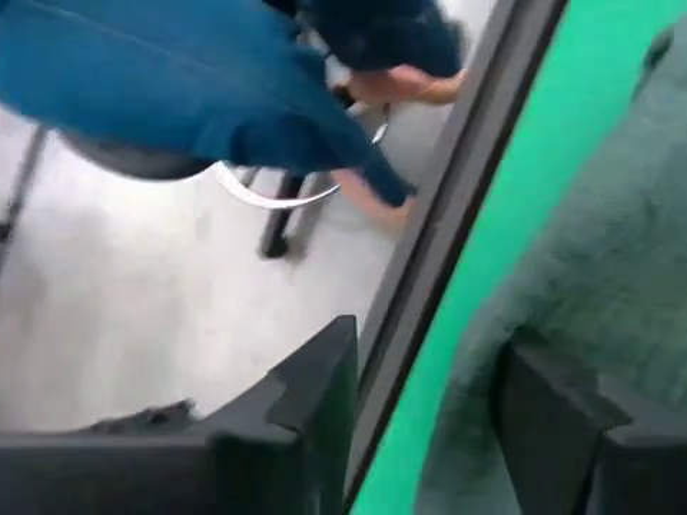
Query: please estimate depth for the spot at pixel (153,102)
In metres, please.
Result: That's 0.491 m.
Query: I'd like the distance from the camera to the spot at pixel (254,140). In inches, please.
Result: I'd estimate 19.3 in.
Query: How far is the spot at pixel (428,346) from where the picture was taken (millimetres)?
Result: The depth is 166 mm.
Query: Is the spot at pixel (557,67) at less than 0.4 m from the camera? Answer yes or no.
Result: Yes.
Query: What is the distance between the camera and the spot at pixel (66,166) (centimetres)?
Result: 155.0 cm from the camera.
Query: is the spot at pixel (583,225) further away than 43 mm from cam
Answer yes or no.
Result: Yes.
